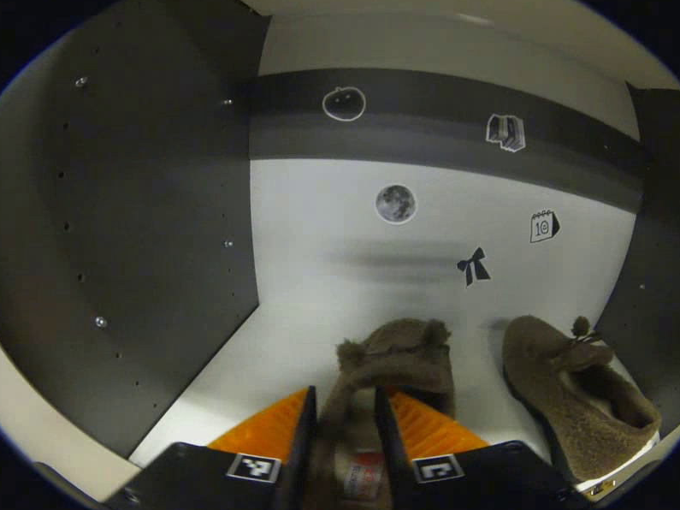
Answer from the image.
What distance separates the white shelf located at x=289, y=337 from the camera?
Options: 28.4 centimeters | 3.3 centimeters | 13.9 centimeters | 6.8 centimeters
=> 28.4 centimeters
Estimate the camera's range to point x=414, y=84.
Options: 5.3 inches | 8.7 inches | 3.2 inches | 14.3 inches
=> 8.7 inches
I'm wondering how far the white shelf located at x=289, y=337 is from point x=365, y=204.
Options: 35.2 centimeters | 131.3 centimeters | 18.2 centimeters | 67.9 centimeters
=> 18.2 centimeters
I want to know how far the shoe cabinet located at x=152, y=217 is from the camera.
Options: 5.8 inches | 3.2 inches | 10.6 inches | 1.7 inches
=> 5.8 inches
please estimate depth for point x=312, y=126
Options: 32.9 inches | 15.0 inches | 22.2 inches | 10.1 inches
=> 10.1 inches
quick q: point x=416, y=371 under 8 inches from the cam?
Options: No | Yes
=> Yes
